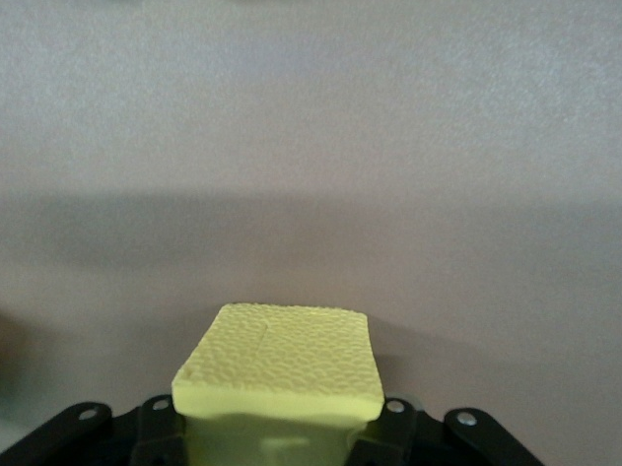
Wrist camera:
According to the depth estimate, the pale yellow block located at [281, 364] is 12 cm from the camera.
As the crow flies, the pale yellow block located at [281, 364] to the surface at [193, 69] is 11 cm.
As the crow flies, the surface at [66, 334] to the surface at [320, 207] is 13 cm.
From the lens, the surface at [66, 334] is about 17 cm away.
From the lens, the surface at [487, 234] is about 14 cm away.
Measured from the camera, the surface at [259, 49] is 14 cm away.
